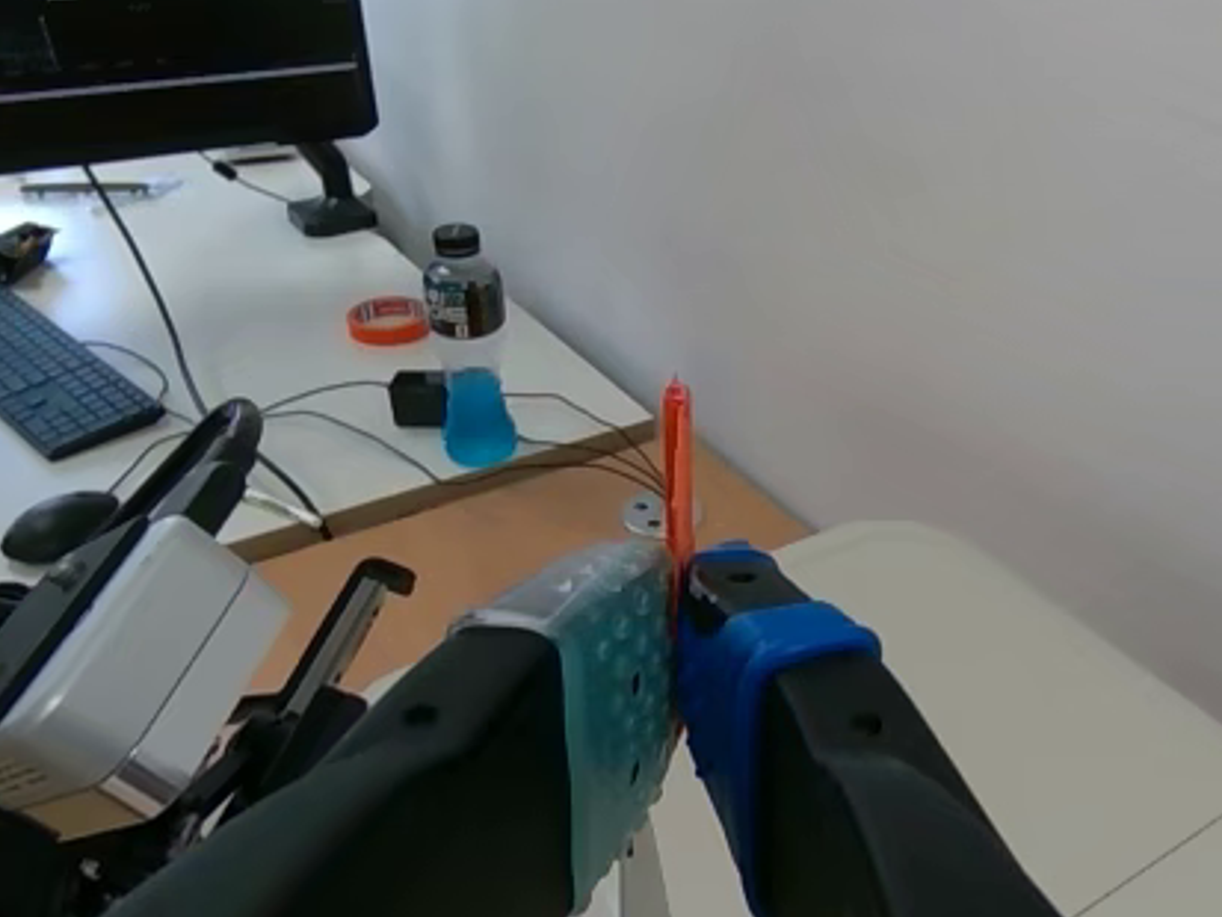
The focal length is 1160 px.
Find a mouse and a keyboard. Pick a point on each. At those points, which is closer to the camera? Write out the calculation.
Mouse: at (66, 522), depth ≈ 97.4 cm
Keyboard: at (13, 359), depth ≈ 120.9 cm
Compare the depths: 97.4 < 120.9
Closer to the camera: mouse
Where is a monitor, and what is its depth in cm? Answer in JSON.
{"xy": [34, 13], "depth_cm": 114.9}
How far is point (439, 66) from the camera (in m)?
1.411
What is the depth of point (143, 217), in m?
1.565
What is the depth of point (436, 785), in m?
0.082
